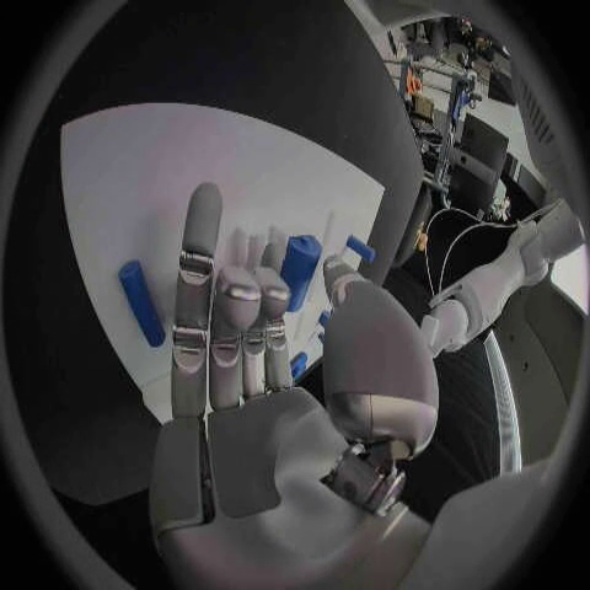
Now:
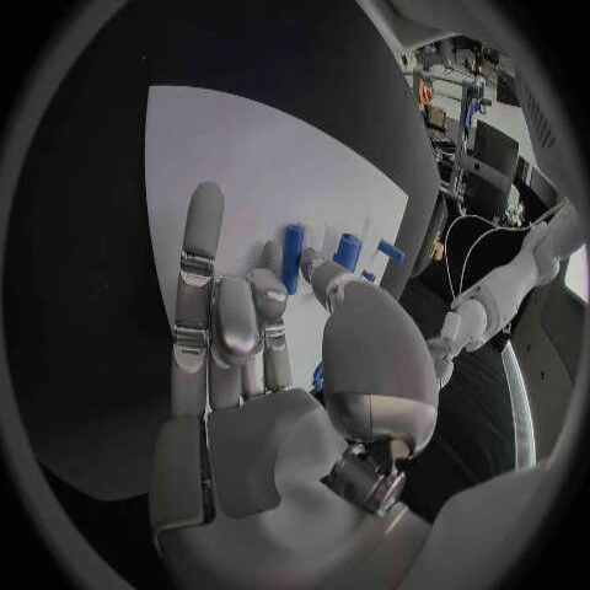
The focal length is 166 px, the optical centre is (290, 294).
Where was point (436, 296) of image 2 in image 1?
[420, 286]
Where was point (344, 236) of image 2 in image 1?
[294, 240]
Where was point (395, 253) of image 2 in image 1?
[365, 252]
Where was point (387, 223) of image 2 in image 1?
[360, 218]
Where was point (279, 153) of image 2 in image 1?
[206, 157]
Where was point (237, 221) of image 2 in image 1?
[165, 241]
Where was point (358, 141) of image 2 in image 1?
[316, 130]
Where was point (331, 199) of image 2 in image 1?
[280, 199]
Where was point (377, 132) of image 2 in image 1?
[344, 118]
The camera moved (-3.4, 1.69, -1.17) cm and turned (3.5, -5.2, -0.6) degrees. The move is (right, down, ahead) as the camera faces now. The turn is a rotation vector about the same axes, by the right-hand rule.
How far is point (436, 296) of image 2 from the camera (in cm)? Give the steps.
Match in image 1: (420, 286)
Lens distortion: too large to triangulate
Estimated depth ≈ 200.8 cm
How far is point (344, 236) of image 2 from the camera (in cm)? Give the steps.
Match in image 1: (294, 240)
Lens distortion: too large to triangulate
Estimated depth ≈ 15.0 cm
